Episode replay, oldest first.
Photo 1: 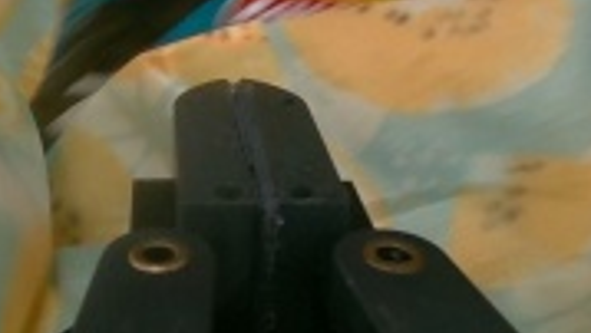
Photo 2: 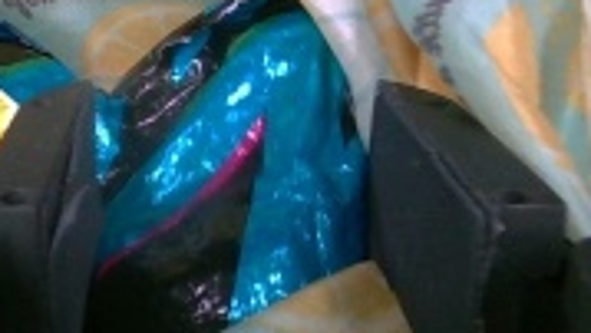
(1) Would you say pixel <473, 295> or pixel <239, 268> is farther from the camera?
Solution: pixel <239, 268>
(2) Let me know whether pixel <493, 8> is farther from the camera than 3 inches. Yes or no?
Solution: yes
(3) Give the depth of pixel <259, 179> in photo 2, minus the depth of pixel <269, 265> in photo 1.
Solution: 1.2 inches
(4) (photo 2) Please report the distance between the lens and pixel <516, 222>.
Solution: 2.8 inches
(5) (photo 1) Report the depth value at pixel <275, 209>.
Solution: 3.1 inches
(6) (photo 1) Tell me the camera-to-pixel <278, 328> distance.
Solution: 3.2 inches
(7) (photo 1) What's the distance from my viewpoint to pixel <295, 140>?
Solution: 3.7 inches
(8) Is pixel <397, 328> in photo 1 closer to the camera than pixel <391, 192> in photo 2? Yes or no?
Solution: yes
